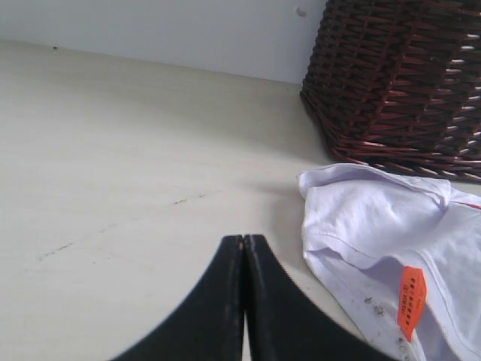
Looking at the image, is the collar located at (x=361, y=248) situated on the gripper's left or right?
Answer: Right.
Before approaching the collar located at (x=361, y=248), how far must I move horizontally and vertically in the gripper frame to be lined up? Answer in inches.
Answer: 4.7 inches to the right; 5.3 inches down.
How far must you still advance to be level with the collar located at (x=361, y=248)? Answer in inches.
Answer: 8.4 inches.
